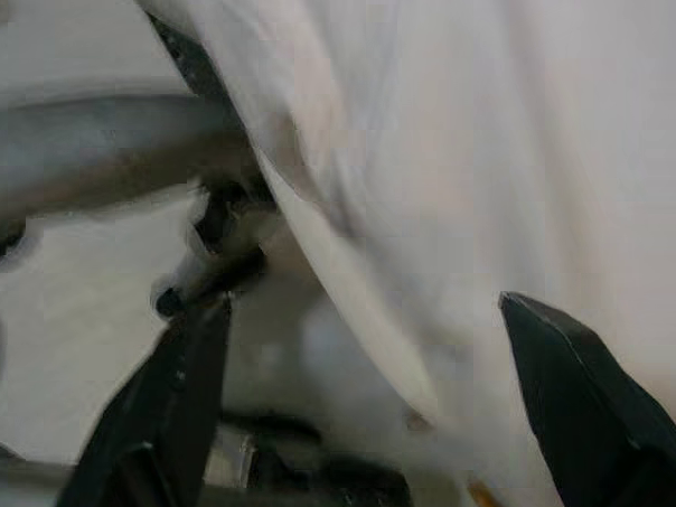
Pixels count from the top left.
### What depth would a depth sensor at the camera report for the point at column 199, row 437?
approximately 8.3 centimeters

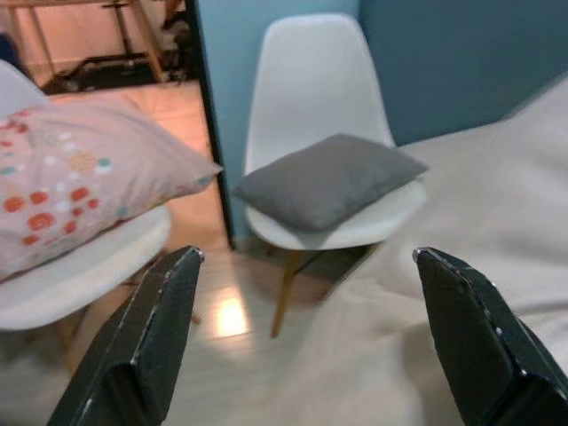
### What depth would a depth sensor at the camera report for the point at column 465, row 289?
approximately 8.5 centimeters

